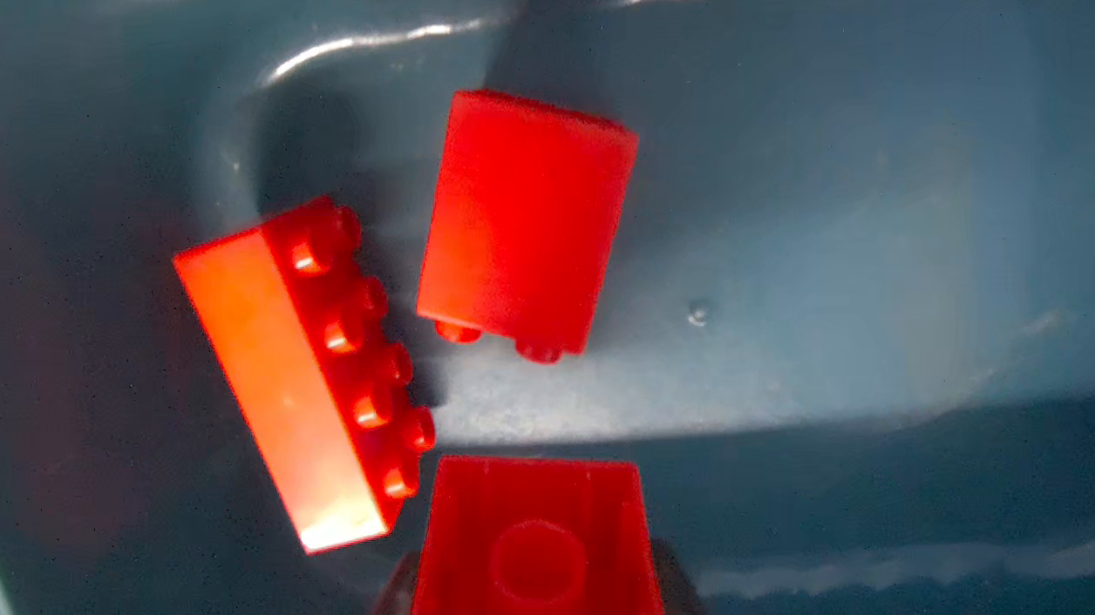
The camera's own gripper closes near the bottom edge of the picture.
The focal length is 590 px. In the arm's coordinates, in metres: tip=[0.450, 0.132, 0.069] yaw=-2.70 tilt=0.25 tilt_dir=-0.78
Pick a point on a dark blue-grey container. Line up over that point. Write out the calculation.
Dark blue-grey container: pixel (953, 15)
Where the gripper would land: (511, 578)
Error right in the image: about 0.083 m
Error up in the image: about 0.085 m
Image right, in the arm's axes = (cos(yaw), sin(yaw)) = (cos(-2.70), sin(-2.70)) = (-0.904, -0.427)
Image up, in the arm's axes = (-sin(yaw), cos(yaw)) = (0.427, -0.904)
Move = error right * image right + error up * image up = 0.083 * (-0.904, -0.427) + 0.085 * (0.427, -0.904) = (-0.039, -0.112) m
Target = tip + move = (0.450, 0.132) + (-0.039, -0.112) = (0.411, 0.020) m
Distance to move = sqrt((-0.039)^2 + (-0.112)^2) = 0.119 m
Lined up already (within 0.02 m)? 0.119 >= 0.02, so no
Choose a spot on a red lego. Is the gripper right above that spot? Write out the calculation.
Red lego: pixel (290, 309)
Where the gripper would land: (511, 578)
Error right in the image: about -0.042 m
Error up in the image: about 0.035 m
Image right, in the arm's axes = (cos(yaw), sin(yaw)) = (cos(-2.70), sin(-2.70)) = (-0.904, -0.427)
Image up, in the arm's axes = (-sin(yaw), cos(yaw)) = (0.427, -0.904)
Move = error right * image right + error up * image up = -0.042 * (-0.904, -0.427) + 0.035 * (0.427, -0.904) = (0.053, -0.014) m
Target = tip + move = (0.450, 0.132) + (0.053, -0.014) = (0.503, 0.118) m
Distance to move = sqrt(0.053^2 + (-0.014)^2) = 0.055 m
Lined up (within 0.02 m)? 0.055 >= 0.02, so no
